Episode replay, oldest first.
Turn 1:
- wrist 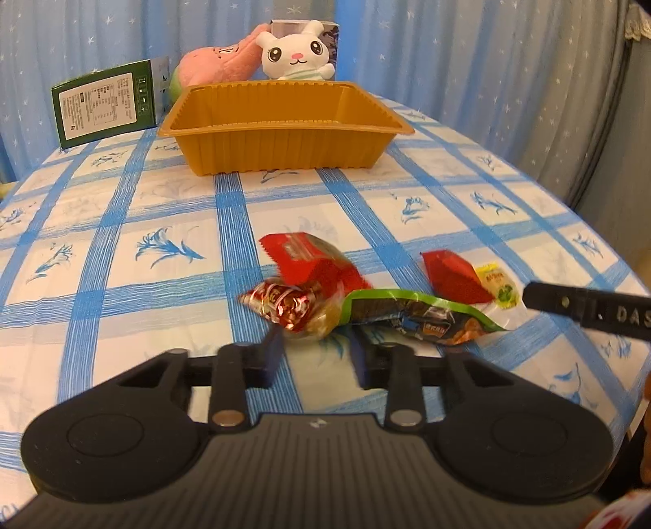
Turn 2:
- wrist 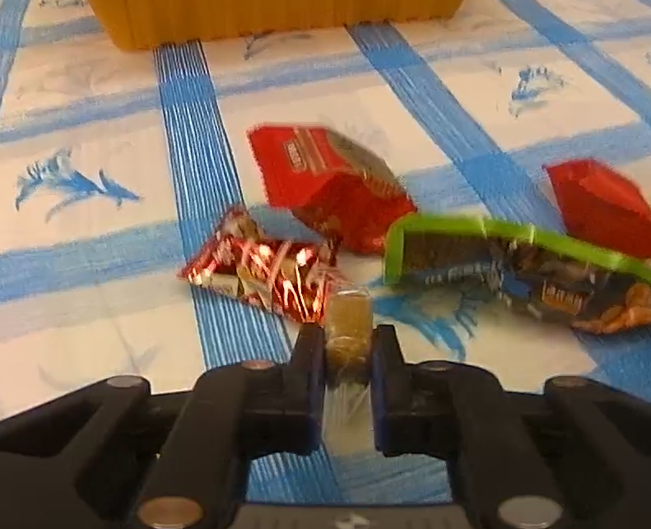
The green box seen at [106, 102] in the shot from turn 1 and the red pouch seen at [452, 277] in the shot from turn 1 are 57 centimetres apart.
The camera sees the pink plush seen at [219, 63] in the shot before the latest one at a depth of 48 centimetres.
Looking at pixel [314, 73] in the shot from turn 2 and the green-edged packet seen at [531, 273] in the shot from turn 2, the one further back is pixel [314, 73] in the shot from turn 2.
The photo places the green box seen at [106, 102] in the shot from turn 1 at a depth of 38 centimetres.
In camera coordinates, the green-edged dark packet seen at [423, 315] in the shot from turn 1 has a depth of 16 centimetres.
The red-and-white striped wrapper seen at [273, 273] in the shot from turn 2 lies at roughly 20 centimetres from the camera.
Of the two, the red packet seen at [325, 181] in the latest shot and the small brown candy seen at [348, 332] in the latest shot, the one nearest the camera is the small brown candy.
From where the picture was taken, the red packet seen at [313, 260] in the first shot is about 16 centimetres away.
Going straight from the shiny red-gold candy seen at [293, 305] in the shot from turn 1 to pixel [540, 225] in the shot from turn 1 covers 32 centimetres.
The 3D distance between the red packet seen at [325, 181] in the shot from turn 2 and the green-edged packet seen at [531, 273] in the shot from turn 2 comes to 7 centimetres.
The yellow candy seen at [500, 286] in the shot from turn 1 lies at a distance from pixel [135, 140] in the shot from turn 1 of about 52 centimetres.
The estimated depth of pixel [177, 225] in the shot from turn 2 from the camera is 23 centimetres.
